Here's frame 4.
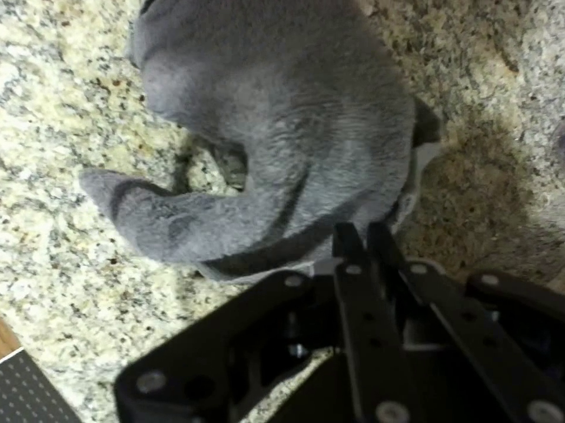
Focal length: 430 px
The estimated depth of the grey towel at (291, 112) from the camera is 0.177 metres.
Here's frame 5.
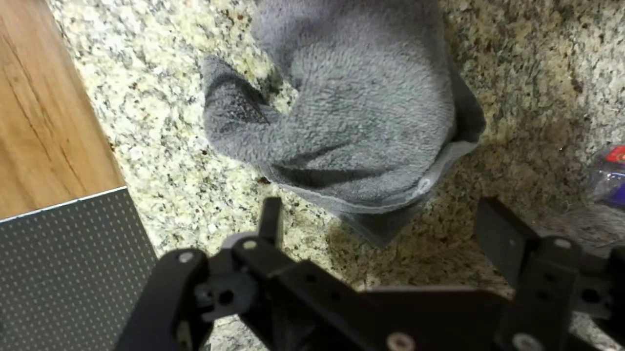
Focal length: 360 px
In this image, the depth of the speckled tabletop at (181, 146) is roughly 0.351 metres.
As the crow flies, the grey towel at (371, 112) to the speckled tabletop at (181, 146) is 0.230 metres.
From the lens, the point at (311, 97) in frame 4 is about 0.178 metres away.
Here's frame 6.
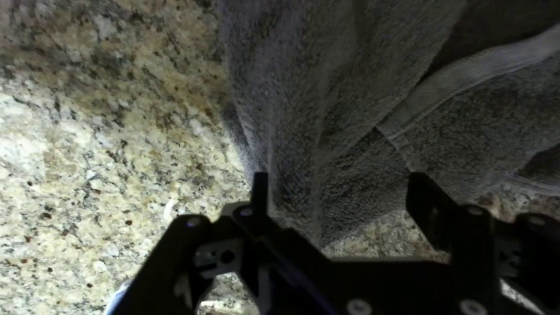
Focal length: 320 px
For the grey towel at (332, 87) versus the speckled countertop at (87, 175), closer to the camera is the grey towel.
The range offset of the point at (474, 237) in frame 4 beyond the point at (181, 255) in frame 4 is 0.253 metres.
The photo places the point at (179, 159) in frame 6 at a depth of 0.245 metres.
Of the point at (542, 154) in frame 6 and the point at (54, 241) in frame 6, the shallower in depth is the point at (542, 154) in frame 6.
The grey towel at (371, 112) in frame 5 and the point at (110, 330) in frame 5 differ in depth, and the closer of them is the grey towel at (371, 112) in frame 5.
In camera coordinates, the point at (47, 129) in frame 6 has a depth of 0.225 metres.
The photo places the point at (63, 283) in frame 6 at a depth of 0.274 metres.
